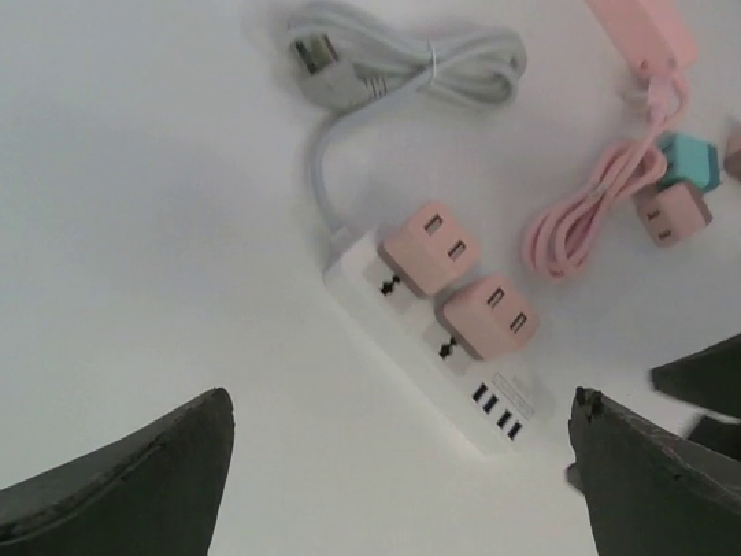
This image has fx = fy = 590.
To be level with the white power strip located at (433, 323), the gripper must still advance 5.4 in.
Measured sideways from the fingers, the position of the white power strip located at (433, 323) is 0.7 in right.
